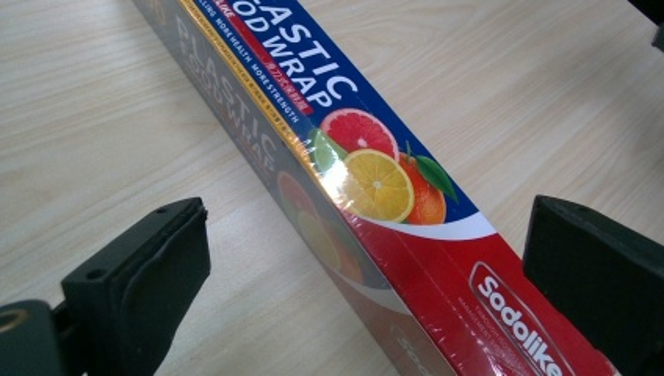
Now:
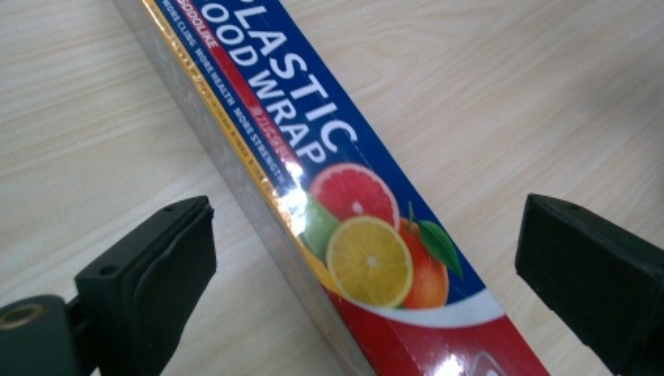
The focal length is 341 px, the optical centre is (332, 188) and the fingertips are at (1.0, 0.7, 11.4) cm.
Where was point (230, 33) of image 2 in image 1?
[245, 7]
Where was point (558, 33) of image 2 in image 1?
[528, 25]
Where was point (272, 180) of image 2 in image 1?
[287, 121]
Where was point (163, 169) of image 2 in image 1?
[181, 138]
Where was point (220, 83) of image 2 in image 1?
[238, 45]
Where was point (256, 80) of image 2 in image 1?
[268, 43]
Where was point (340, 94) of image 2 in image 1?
[340, 57]
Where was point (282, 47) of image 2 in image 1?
[289, 19]
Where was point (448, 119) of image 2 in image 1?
[435, 96]
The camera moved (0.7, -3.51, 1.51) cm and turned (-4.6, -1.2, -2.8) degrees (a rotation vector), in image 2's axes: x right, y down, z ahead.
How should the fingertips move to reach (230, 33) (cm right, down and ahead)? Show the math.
Match in image 1: (245, 7)
Lens distortion: small
Without the rotation = (245, 7) rotated by (4.6, 1.2, 2.8) degrees = (259, -33)
Shift in y = -33 − 33 = -66 px
Pixels from centre = -33 − 188 = -221 px
Depth = (focal length × move down − pixels from centre × move ahead) ÷ shift = (341 × (-3.51) − (-221) × 1.51) ÷ (-66) = (-1196.91 − (-333.71)) ÷ (-66) = -863.2 ÷ (-66) = 13.1 cm
Right of the camera = (x − centre x) × depth ÷ focal length = (230 − 332) × 13.1 ÷ 341 = -3.9 cm
Down from the camera = (y − centre y) × depth ÷ focal length = (33 − 188) × 13.1 ÷ 341 = -6.0 cm
Offset = (right, down, depth) − fingertips = (-3.9, -6.0, 13.1) − (1.0, 0.7, 11.4) = (-4.9, -6.7, 1.7) cm
Between the fingers? no
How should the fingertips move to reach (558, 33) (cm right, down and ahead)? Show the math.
Match in image 1: (528, 25)
Lens distortion: small
Without the rotation = (528, 25) rotated by (4.6, 1.2, 2.8) degrees = (555, -2)
Shift in y = -2 − 33 = -35 px
Pixels from centre = -2 − 188 = -190 px
Depth = (focal length × move down − pixels from centre × move ahead) ÷ shift = (341 × (-3.51) − (-190) × 1.51) ÷ (-35) = (-1196.91 − (-286.9)) ÷ (-35) = -910.01 ÷ (-35) = 26.0 cm
Right of the camera ≈ 17.4 cm
Down from the camera ≈ -12.0 cm
Offset = (right, down, depth) − fingertips = (17.4, -12.0, 26.0) − (1.0, 0.7, 11.4) = (16.4, -12.7, 14.6) cm
Between the fingers? no
